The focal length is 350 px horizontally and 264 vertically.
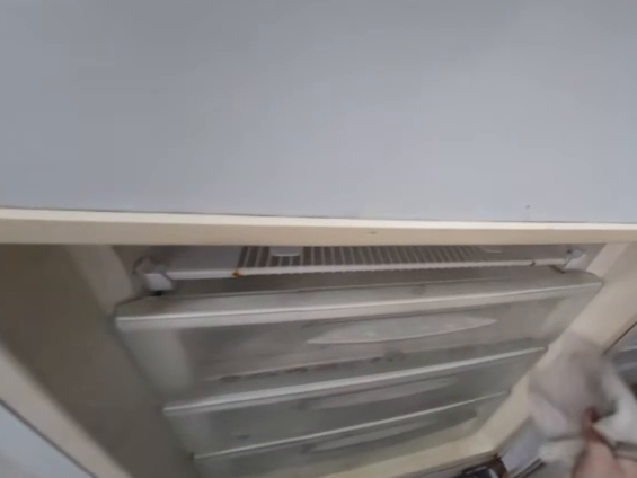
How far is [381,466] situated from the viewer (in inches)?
22.59

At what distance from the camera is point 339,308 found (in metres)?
0.272

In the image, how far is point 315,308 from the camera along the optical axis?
272 mm

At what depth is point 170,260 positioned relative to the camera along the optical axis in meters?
0.309

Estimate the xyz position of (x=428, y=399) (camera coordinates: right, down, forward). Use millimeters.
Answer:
(137, 275, 439)

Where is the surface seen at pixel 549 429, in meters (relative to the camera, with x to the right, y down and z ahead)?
(0.227, 0.261, 0.308)

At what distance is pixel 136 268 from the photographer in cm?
28.7

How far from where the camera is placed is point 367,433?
47.0cm

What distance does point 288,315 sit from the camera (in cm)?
27.0

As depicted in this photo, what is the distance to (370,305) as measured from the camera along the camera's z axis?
0.901 feet

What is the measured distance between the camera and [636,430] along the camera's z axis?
0.217 meters
